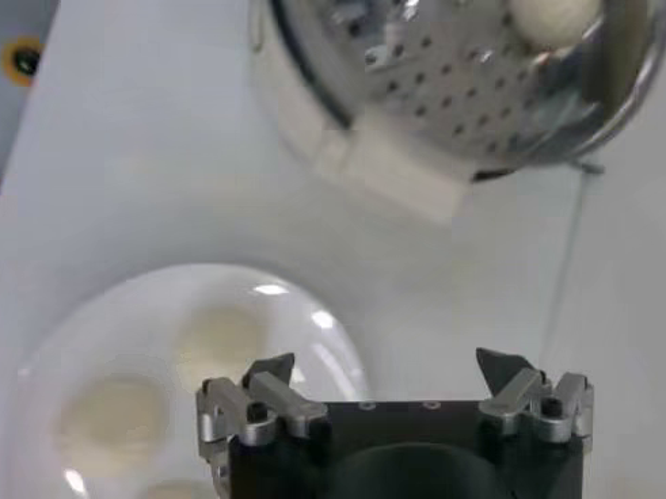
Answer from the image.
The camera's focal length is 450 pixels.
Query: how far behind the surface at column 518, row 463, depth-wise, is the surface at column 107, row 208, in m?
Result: approximately 0.277 metres
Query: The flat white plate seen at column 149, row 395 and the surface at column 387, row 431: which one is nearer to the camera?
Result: the surface at column 387, row 431
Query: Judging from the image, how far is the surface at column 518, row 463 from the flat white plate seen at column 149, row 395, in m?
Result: approximately 0.364 metres
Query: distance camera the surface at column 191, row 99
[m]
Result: approximately 0.426 metres
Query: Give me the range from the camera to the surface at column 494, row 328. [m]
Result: approximately 0.523 metres
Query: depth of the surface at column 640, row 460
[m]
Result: approximately 0.410 metres
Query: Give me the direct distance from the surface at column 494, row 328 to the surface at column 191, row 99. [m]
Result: approximately 0.411 metres
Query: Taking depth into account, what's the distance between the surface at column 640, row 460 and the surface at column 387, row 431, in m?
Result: approximately 0.415 metres
